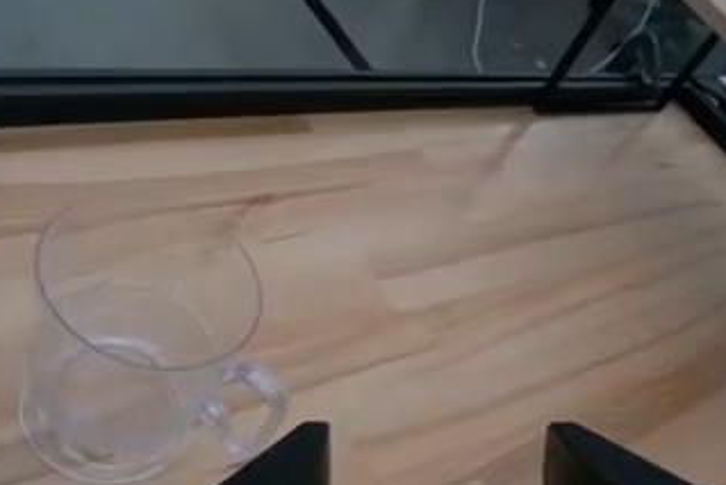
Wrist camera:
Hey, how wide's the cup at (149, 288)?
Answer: 0.104m.
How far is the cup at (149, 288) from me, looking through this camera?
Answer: 0.337m.
